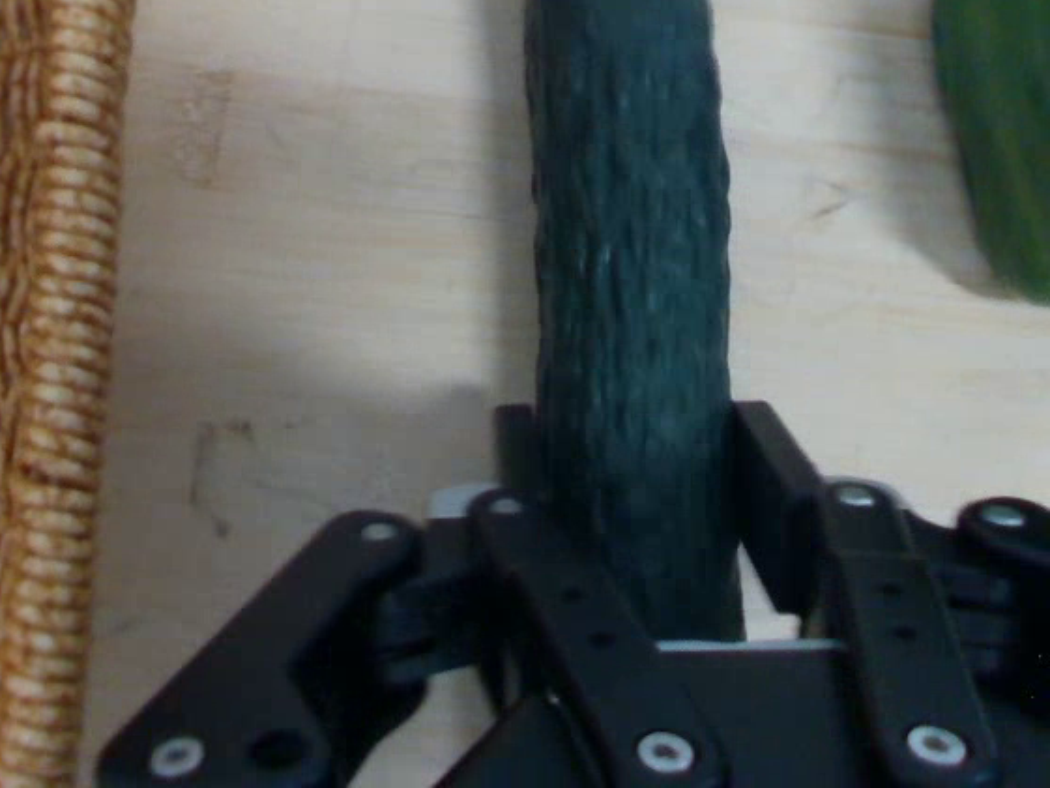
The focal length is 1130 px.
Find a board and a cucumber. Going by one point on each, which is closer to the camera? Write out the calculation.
Board: pixel (341, 264), depth: about 22.2 cm
Cucumber: pixel (629, 321), depth: about 17.9 cm
Compare the depths: 17.9 < 22.2
Closer: cucumber
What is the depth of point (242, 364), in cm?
21.7
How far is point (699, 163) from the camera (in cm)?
18.6
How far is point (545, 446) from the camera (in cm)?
18.4
